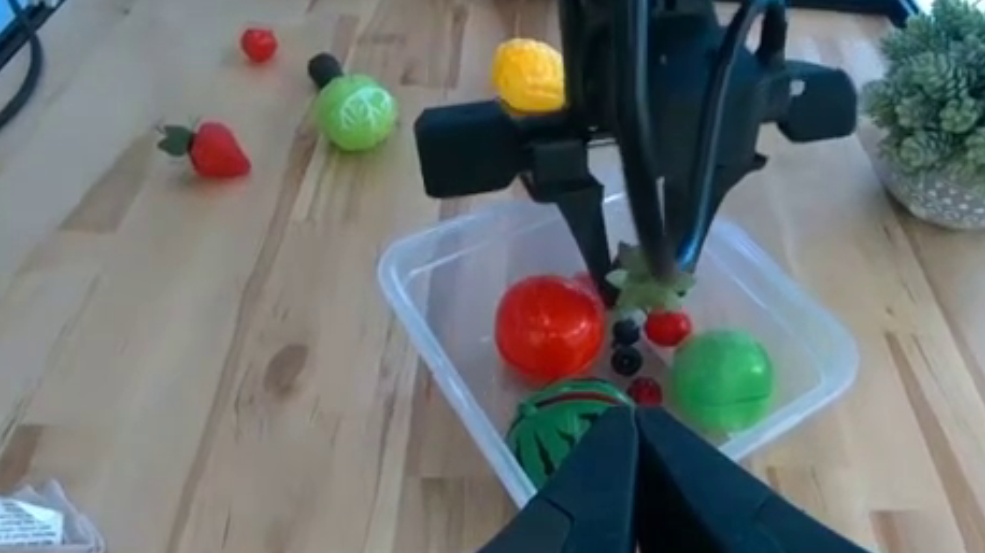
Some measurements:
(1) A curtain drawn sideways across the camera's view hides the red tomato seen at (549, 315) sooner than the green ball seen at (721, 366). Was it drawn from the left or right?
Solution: left
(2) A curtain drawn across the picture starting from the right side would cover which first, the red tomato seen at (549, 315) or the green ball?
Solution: the green ball
